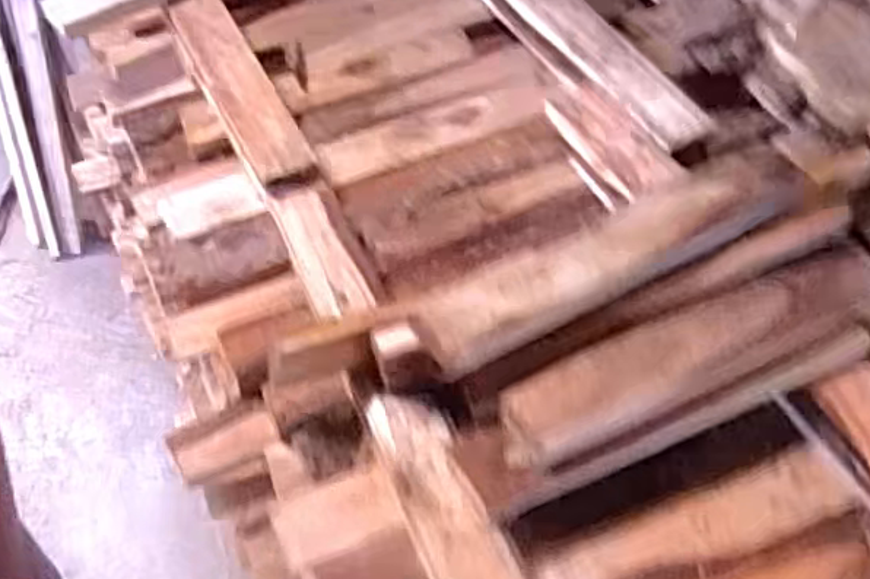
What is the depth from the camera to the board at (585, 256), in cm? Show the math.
Edge pixels: (427, 349), (792, 167)
Physical size parallel to the image plane ~ 27.9 cm
Apparent size = sqrt((792 - 427)**2 + (349 - 167)**2) = 408 px
Focal length ~ 850 px
Distance = focal length * physical size / apparent size = 850 * 27.9 / 408 = 58.1 cm
